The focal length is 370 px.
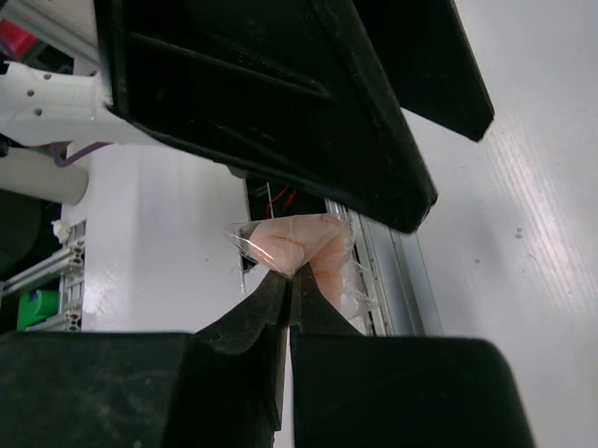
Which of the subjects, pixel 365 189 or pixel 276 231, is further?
pixel 276 231

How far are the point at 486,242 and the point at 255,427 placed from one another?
30.5 centimetres

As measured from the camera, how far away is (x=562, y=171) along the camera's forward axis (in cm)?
30.2

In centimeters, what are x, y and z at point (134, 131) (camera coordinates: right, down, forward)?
(-15.8, -8.3, 33.3)

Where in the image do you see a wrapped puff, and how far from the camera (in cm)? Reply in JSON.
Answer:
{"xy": [297, 245], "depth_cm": 13.2}

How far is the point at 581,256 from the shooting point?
28.2cm

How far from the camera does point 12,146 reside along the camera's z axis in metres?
0.362

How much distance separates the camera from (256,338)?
0.232ft

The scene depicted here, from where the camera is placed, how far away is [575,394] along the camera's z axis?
0.265m

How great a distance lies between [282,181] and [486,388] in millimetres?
76

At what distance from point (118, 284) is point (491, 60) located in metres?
0.599

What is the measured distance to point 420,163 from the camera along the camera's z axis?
83 millimetres

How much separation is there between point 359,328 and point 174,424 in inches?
13.33

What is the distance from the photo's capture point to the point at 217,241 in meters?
0.493

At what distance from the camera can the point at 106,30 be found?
0.084 metres

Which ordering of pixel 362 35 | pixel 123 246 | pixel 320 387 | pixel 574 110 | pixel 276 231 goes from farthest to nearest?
1. pixel 123 246
2. pixel 574 110
3. pixel 276 231
4. pixel 362 35
5. pixel 320 387

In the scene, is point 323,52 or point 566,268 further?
point 566,268

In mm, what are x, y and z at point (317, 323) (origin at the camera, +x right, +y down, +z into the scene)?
(2, 23, 82)
